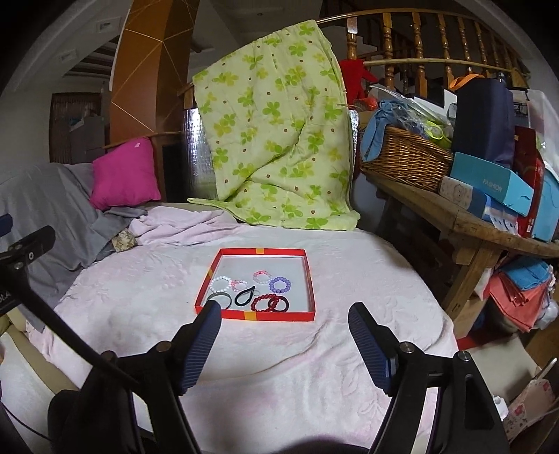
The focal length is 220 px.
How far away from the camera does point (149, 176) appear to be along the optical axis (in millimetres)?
852

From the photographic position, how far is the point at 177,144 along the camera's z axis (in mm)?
1075

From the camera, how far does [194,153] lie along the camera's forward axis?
1.13 m

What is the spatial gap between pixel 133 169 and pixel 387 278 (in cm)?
115.2

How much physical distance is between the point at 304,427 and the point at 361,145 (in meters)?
0.86

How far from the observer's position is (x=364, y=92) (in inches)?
35.57

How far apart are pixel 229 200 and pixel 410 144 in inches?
36.77

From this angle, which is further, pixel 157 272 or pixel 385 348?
pixel 157 272

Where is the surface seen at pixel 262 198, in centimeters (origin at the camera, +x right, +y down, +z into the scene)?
(-10.3, -23.7, 104.4)

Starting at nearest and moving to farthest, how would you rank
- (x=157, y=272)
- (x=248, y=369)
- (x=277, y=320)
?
(x=248, y=369)
(x=277, y=320)
(x=157, y=272)

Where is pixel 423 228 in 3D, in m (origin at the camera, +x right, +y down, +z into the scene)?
(0.702, -0.087, 0.907)

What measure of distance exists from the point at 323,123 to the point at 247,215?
620 millimetres

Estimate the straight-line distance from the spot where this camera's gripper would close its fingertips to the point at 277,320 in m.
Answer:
0.33

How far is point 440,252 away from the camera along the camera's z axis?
2.345ft

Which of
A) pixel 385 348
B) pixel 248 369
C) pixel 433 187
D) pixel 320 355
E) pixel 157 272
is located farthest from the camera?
pixel 433 187

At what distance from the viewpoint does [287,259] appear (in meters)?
0.66

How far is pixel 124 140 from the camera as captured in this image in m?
0.85

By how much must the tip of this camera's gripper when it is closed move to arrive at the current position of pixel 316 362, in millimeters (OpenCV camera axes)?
(59, 178, 223)

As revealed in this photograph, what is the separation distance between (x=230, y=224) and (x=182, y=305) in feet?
1.51

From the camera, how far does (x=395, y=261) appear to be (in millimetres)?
687

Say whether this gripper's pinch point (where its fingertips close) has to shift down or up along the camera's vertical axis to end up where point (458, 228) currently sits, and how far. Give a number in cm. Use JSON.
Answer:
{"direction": "up", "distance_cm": 8.2}

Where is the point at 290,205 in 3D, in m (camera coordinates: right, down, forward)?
(0.032, -0.197, 1.018)

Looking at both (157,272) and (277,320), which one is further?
(157,272)

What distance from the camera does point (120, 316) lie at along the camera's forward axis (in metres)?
0.40

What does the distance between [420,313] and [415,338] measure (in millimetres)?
91

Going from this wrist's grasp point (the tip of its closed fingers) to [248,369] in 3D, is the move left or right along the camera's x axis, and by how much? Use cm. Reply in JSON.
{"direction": "left", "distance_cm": 6.4}

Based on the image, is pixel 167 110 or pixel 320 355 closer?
pixel 320 355
